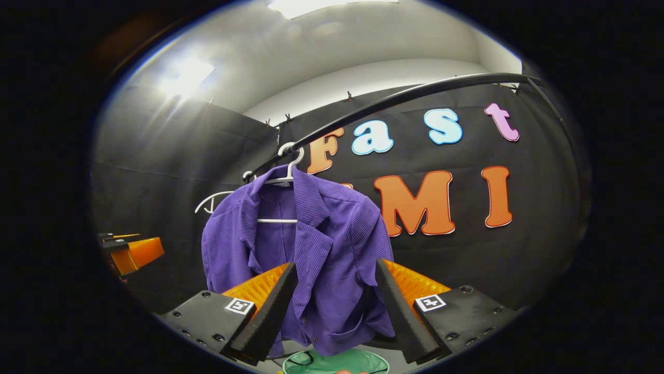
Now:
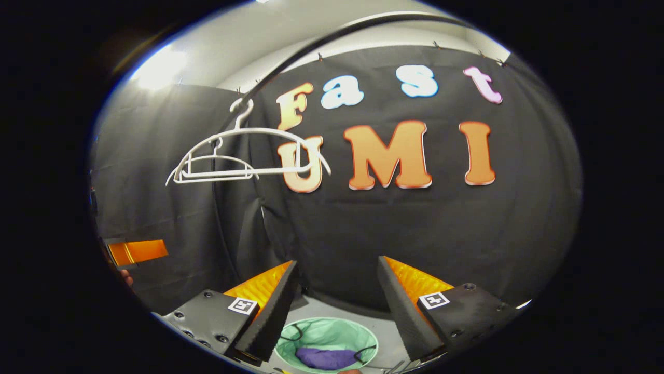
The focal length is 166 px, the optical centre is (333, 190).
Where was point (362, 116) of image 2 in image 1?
[392, 165]
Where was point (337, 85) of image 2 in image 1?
[367, 130]
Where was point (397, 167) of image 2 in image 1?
[423, 216]
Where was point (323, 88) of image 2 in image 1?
[354, 132]
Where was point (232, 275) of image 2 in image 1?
hidden
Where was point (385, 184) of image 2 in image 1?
[411, 231]
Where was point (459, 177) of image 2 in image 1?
[479, 222]
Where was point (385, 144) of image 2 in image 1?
[413, 194]
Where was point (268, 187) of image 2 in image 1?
hidden
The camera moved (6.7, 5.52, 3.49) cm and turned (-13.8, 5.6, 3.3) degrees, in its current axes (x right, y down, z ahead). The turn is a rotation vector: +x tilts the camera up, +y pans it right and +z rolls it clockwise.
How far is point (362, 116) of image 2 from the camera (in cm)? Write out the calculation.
Same point in image 1: (392, 165)
Lens distortion: too large to triangulate
Depth by eye ≈ 72.4 cm
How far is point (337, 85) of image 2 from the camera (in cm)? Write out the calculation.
Same point in image 1: (367, 130)
Lens distortion: too large to triangulate
Depth by eye ≈ 76.1 cm
